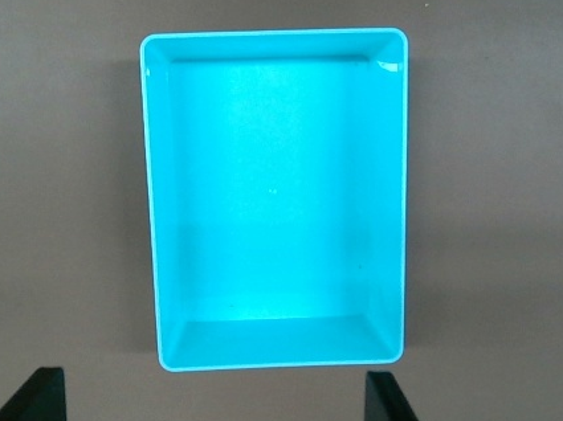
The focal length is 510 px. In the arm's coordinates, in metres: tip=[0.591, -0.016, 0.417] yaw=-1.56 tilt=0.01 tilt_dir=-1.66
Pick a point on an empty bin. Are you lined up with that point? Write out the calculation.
Empty bin: pixel (277, 344)
Spot straight below the gripper: (236, 208)
Error right in the picture: about 0.041 m
Error up in the picture: about -0.133 m
Picture right, in the arm's axes = (cos(yaw), sin(yaw)) = (cos(-1.56), sin(-1.56)) = (0.011, -1.000)
Picture up, in the arm's axes = (-sin(yaw), cos(yaw)) = (1.000, 0.011)
Move = error right * picture right + error up * picture up = 0.041 * (0.011, -1.000) + (-0.133) * (1.000, 0.011) = (-0.133, -0.042) m
New position = tip + move = (0.591, -0.016) + (-0.133, -0.042) = (0.458, -0.058) m
Distance to move = sqrt((-0.133)^2 + (-0.042)^2) = 0.139 m
Lined up (within 0.02 m)? 0.139 >= 0.02, so no
